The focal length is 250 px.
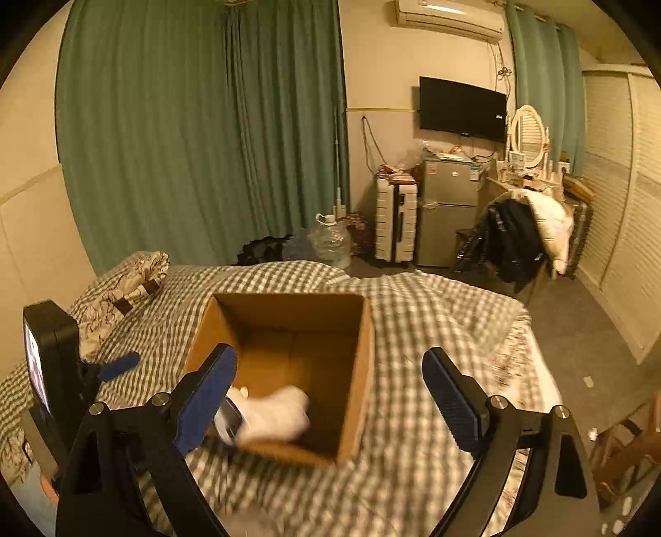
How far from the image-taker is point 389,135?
1665 millimetres

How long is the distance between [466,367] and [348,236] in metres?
1.432

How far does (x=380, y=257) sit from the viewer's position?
70.12 inches

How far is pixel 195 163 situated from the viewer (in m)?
1.330

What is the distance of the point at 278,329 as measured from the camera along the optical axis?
37.2 centimetres

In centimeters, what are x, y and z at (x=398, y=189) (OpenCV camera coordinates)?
(41.9, -54.2, 148.0)

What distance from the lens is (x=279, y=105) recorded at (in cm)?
166.8

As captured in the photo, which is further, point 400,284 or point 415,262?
point 415,262

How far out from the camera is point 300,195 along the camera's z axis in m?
2.092

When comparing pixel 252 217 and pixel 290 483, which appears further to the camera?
pixel 252 217

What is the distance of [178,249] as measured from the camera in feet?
4.135

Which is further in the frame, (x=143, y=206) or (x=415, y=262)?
(x=415, y=262)

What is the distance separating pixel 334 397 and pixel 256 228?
2.130 m

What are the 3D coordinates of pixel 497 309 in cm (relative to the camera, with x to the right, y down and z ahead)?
(33.0, 6.4, 42.2)

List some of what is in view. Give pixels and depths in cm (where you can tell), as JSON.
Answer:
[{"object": "sock", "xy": [272, 413], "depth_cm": 23.4}, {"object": "fridge", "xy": [448, 210], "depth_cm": 153.7}, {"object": "lit screen", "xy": [35, 365]}, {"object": "suitcase", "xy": [394, 220], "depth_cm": 160.2}]

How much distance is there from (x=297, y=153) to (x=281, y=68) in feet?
2.519

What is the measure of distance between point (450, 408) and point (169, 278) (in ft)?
2.484

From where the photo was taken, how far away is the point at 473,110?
1.356m
